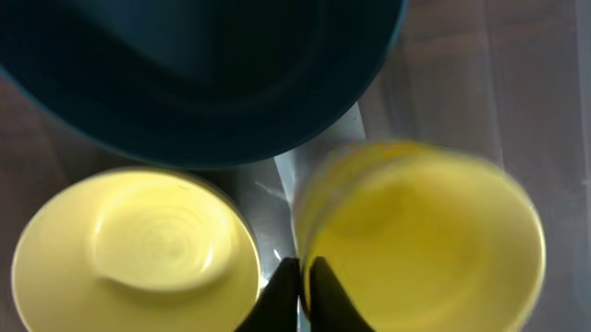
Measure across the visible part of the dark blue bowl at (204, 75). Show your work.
Actual size ≈ 13.4 cm
Opposite edges: (18, 83), (369, 83)
Size in the image = 369 - 18 = 351 px
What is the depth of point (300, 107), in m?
0.156
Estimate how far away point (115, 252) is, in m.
0.193
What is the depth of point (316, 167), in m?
0.229
